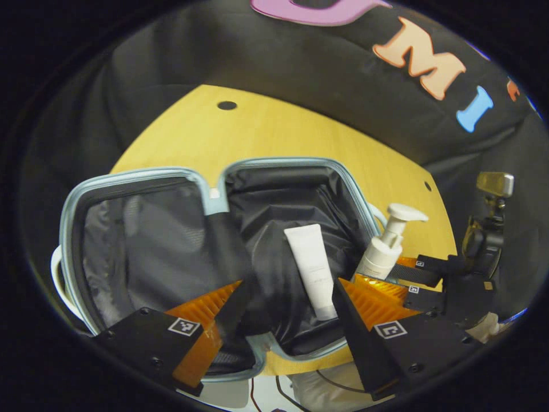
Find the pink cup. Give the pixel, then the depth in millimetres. Not in this picture.
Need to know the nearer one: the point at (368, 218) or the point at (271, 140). The point at (368, 218).
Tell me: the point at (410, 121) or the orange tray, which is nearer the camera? Not found.
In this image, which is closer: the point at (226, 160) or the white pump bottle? The white pump bottle.
